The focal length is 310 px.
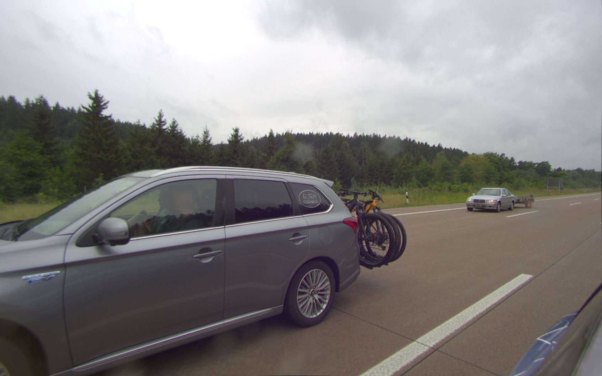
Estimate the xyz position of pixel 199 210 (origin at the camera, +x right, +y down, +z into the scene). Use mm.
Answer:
(-1262, 328, 4042)

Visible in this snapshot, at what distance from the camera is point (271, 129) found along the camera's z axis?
62.1m

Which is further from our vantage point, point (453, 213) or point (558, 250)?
point (453, 213)

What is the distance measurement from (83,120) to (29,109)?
652 cm

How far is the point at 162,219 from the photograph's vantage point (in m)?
2.99

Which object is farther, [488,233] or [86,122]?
[86,122]

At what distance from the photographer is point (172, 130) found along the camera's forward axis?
53057mm

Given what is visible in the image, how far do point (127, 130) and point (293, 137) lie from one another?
957 inches

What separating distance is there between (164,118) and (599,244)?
52700 mm

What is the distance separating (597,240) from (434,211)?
9328 millimetres

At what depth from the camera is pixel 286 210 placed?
326 centimetres

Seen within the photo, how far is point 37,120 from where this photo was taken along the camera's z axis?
3587 cm

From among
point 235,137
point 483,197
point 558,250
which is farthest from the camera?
point 235,137

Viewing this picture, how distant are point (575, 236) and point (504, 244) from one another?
3.27m

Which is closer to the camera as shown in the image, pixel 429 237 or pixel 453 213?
pixel 429 237

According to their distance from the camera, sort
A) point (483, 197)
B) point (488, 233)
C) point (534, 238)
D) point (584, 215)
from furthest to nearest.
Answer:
point (483, 197)
point (584, 215)
point (488, 233)
point (534, 238)

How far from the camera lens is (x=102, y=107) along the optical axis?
37.5 metres

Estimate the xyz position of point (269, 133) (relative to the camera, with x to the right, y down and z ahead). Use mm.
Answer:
(-5414, -9785, 62162)

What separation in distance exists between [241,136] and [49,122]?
29.6 meters

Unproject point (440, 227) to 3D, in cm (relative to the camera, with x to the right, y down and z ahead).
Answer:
(511, 147, 1107)

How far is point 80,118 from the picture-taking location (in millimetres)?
36099

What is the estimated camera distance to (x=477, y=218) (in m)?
14.2

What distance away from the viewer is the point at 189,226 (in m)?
3.89
